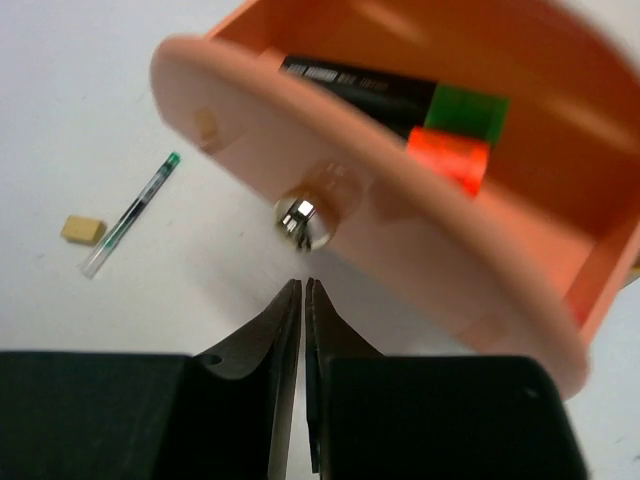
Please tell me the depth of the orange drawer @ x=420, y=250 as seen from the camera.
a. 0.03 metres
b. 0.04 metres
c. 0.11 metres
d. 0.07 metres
c
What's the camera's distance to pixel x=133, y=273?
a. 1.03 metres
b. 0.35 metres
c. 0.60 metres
b
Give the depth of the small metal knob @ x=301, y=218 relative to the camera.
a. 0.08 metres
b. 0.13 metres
b
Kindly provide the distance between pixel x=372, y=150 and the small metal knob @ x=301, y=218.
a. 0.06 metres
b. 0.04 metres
b
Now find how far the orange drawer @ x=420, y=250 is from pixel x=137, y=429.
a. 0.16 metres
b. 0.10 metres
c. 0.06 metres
b
